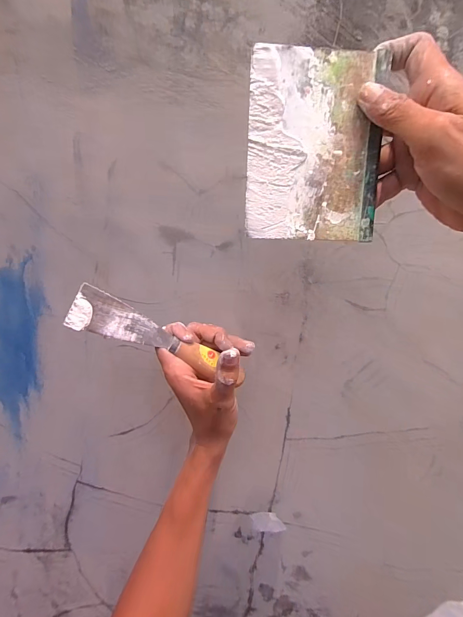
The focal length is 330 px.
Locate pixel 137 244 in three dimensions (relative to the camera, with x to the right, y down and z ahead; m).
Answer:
(-0.100, -0.068, 0.351)

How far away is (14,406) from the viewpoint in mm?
421

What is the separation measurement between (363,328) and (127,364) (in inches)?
11.01

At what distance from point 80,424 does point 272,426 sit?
0.251 m

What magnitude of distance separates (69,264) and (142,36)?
22.5 centimetres

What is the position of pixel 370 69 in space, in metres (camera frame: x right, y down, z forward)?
(0.089, -0.152, 0.211)

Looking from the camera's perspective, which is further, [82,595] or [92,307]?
[82,595]

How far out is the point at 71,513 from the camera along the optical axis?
0.489 meters

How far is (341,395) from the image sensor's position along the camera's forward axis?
396 mm

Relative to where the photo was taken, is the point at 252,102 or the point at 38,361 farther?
the point at 38,361

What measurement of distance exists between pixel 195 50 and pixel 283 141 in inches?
5.98

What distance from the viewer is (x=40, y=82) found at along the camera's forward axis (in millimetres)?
300

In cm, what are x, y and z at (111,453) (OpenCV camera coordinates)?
(-16.5, 19.8, 45.3)

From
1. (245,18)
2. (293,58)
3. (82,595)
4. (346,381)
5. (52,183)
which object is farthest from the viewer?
(82,595)

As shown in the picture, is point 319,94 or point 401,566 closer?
point 319,94

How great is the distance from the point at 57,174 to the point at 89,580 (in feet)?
1.978

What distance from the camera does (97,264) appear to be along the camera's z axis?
0.362 metres

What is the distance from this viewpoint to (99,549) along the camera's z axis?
1.673 ft

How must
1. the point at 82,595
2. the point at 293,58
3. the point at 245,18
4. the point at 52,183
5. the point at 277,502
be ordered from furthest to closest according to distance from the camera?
1. the point at 82,595
2. the point at 277,502
3. the point at 52,183
4. the point at 245,18
5. the point at 293,58

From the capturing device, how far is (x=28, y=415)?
0.427 metres

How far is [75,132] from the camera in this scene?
1.027ft

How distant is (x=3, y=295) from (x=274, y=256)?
30.5cm

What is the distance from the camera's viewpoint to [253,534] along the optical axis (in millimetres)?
485
